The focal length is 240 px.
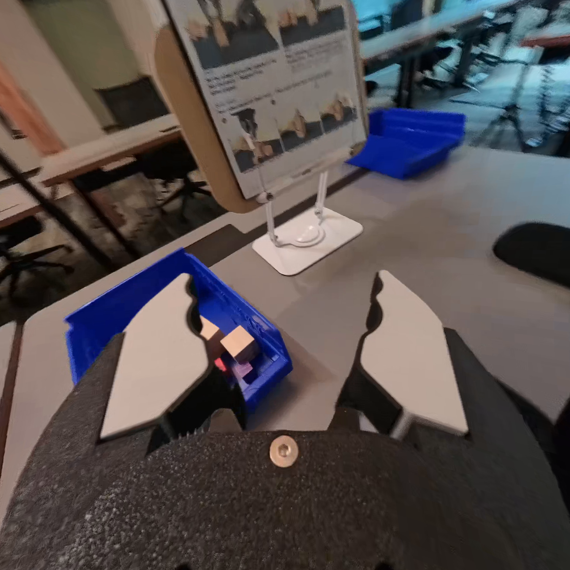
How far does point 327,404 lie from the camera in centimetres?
31.1

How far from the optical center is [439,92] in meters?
3.327

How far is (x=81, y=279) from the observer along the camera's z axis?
1.882 m

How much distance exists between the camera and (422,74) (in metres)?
3.202

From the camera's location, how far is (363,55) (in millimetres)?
1997

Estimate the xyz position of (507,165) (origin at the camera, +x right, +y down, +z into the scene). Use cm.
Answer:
(56.6, -30.4, 60.7)

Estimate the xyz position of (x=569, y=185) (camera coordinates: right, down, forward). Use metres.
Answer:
(0.604, -0.210, 0.508)

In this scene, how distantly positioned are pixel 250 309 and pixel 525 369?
1.147 ft

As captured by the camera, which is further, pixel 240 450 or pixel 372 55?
pixel 372 55

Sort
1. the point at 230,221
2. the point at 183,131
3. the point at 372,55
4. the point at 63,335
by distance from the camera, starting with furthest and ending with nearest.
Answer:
the point at 372,55 > the point at 230,221 > the point at 63,335 > the point at 183,131

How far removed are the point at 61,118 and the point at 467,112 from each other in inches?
275.14

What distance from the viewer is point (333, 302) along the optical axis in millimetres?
420

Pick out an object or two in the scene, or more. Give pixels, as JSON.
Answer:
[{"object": "blue bin", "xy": [234, 305]}]

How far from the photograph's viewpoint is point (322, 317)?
15.85 inches

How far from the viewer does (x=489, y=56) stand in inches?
131.07

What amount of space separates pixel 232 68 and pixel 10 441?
24.74 inches

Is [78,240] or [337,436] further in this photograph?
[78,240]

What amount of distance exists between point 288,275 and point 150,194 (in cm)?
309.2
